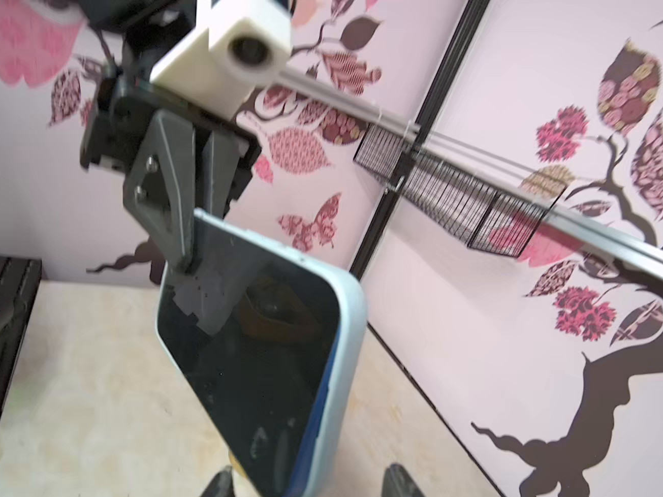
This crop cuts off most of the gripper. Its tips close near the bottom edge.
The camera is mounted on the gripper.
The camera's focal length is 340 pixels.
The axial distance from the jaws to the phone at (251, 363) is 39 mm.
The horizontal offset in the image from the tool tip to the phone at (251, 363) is 19 mm to the left.
